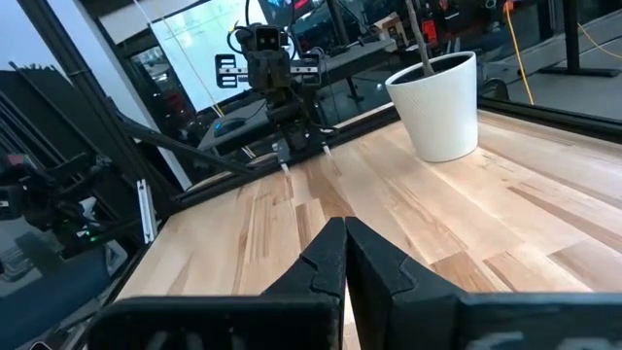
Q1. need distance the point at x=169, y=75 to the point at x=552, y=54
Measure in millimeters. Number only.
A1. 4138

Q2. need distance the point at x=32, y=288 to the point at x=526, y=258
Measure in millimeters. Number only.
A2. 2063

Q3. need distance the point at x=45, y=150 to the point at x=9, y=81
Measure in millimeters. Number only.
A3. 556

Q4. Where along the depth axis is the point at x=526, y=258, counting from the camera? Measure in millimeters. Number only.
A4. 285

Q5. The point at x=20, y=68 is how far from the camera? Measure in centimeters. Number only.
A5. 253.1

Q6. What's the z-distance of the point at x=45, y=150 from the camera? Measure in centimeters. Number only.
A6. 242.8

